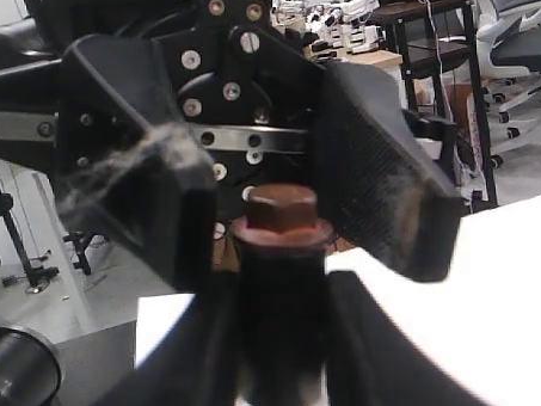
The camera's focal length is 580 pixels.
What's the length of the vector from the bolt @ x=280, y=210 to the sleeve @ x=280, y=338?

2.3 centimeters

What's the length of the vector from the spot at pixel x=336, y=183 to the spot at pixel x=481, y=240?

57.6 centimeters

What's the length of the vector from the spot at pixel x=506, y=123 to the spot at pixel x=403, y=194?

306.3 centimeters

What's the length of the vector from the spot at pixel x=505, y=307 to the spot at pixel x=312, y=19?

160.7 centimeters

